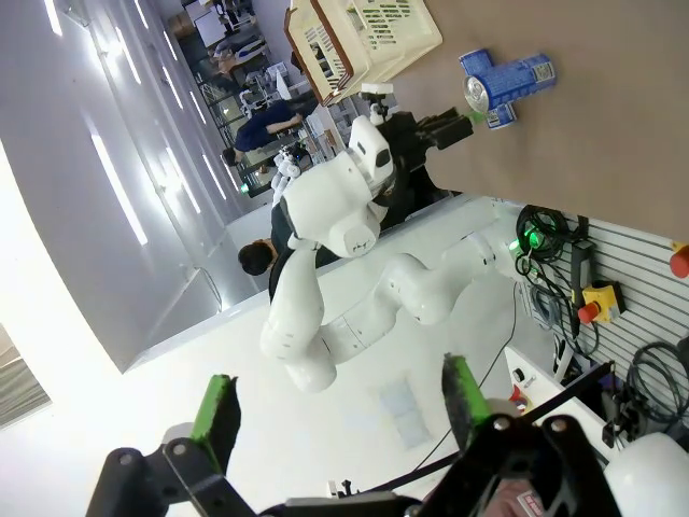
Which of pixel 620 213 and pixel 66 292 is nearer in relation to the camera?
pixel 620 213

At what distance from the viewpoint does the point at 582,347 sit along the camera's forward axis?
0.91 meters

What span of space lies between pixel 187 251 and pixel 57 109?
83.49 inches

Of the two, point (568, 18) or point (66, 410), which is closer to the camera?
point (568, 18)

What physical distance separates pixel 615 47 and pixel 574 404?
3.096ft

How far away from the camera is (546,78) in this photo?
1.391 ft

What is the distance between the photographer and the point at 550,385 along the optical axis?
102.6 centimetres

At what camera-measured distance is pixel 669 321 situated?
1.807ft

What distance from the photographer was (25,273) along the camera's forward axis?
5.425 ft

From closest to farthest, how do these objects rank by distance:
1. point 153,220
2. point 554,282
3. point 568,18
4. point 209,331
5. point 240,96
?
point 568,18
point 554,282
point 209,331
point 153,220
point 240,96

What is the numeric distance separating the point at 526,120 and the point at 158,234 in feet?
11.76

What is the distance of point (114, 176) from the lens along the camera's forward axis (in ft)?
9.72

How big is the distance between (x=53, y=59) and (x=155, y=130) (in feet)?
6.54

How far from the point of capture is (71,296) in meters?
1.72

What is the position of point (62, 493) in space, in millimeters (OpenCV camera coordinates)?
(-1924, 1536, 1805)

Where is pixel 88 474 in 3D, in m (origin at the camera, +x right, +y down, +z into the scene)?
(-1.606, 1.290, 1.803)

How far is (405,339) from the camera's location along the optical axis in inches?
65.32

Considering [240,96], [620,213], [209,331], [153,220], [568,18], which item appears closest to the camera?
[568,18]

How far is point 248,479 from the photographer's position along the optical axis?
1.72 metres

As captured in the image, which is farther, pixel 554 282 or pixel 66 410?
pixel 66 410

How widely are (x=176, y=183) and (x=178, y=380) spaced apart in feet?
11.06

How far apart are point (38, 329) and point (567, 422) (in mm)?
2456

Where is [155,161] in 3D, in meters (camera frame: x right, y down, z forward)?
(-2.217, -1.269, 4.047)
